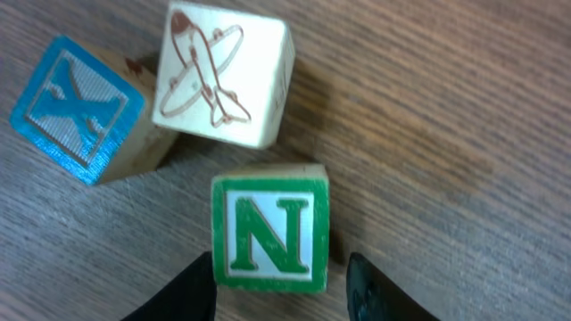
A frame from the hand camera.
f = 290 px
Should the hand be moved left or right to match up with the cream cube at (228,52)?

left

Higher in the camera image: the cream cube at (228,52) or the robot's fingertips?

the cream cube at (228,52)

